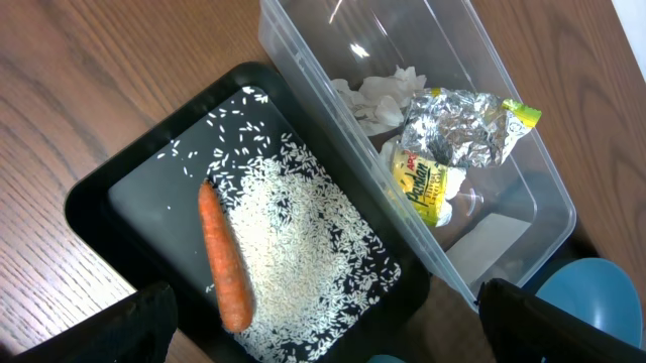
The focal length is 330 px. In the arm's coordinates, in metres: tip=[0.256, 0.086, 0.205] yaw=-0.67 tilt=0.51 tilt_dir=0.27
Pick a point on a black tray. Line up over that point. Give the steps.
Black tray: pixel (126, 243)
Where the gripper would land: (249, 207)
Error right in the picture ≈ -0.099 m
Error up in the picture ≈ -0.028 m
Picture right, in the arm's axes = (cos(yaw), sin(yaw)) = (cos(-0.67), sin(-0.67)) = (0.784, -0.621)
Picture up, in the arm's axes = (-sin(yaw), cos(yaw)) = (0.621, 0.784)
Move = error right × picture right + error up × picture up = -0.099 × (0.784, -0.621) + (-0.028) × (0.621, 0.784) = (-0.095, 0.040) m
Target = tip + move = (0.256, 0.086) + (-0.095, 0.040) = (0.161, 0.126) m
Distance to move = √((-0.095)² + 0.040²) = 0.103 m
Lined up before moving (within 0.02 m)? 0.103 ≥ 0.02, so no
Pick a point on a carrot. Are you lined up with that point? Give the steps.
Carrot: pixel (225, 261)
Where the gripper would land: (249, 207)
Error right in the picture ≈ -0.021 m
Error up in the picture ≈ -0.042 m
Picture right, in the arm's axes = (cos(yaw), sin(yaw)) = (cos(-0.67), sin(-0.67)) = (0.784, -0.621)
Picture up, in the arm's axes = (-sin(yaw), cos(yaw)) = (0.621, 0.784)
Move = error right × picture right + error up × picture up = -0.021 × (0.784, -0.621) + (-0.042) × (0.621, 0.784) = (-0.043, -0.020) m
Target = tip + move = (0.256, 0.086) + (-0.043, -0.020) = (0.213, 0.066) m
Distance to move = √((-0.043)² + (-0.020)²) = 0.047 m
Lined up (within 0.02 m)? 0.047 ≥ 0.02, so no
